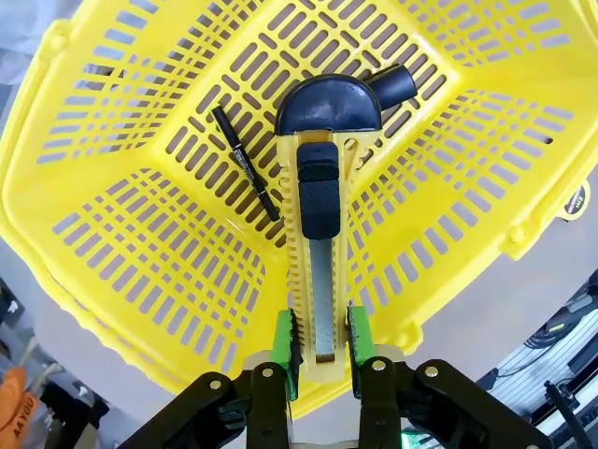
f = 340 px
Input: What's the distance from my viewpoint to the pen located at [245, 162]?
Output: Approx. 318 millimeters
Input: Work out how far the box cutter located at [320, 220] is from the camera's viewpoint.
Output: Approx. 119 millimeters
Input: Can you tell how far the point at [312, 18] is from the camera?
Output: Approx. 274 millimeters
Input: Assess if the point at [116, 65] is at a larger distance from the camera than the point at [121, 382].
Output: No
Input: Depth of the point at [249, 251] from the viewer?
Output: Approx. 344 millimeters
